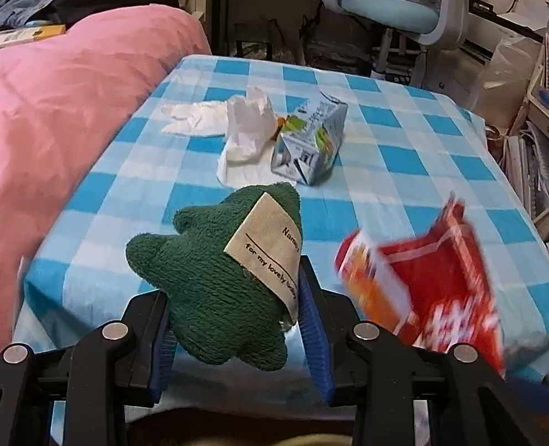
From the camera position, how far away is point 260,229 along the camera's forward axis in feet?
0.349

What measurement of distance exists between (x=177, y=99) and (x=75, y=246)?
0.263m

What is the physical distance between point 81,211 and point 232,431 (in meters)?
0.459

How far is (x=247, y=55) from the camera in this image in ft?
4.334

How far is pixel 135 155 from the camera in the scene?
1.051 feet

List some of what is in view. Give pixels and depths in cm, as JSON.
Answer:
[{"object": "table", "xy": [417, 175], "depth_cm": 36.9}, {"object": "small plush toy", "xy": [223, 280], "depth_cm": 9.1}, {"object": "crumpled white tissue", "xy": [248, 131], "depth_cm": 32.5}, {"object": "drink carton", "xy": [311, 147], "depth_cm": 30.2}, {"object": "flatter white tissue", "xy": [192, 117], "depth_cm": 38.2}]

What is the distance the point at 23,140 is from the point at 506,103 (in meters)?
1.157

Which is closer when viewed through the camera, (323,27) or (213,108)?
(213,108)

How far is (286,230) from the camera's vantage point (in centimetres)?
11.4

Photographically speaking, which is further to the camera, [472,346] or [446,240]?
[446,240]

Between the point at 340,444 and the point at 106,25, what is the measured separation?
752 mm

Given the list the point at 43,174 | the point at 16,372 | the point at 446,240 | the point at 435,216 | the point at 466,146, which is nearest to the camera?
the point at 16,372

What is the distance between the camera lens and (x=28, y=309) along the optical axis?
0.195 metres

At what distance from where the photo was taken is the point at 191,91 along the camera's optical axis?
440 mm

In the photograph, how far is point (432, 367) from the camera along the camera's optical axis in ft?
0.243

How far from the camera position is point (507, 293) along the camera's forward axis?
0.829ft

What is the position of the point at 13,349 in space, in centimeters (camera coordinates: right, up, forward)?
(-6.3, -3.5, 6.3)

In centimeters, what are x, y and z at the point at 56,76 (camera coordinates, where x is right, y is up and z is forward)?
(-27.5, 18.0, 34.0)
